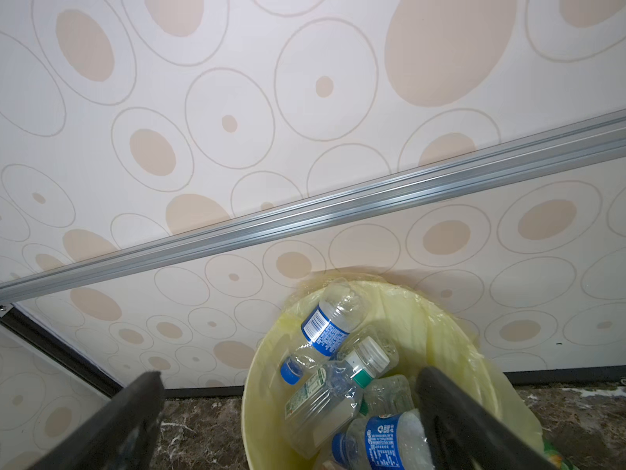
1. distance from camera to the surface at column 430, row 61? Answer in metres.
0.256 m
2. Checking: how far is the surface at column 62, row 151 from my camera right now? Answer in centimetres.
32.0 cm
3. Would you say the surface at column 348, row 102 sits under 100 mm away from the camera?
No
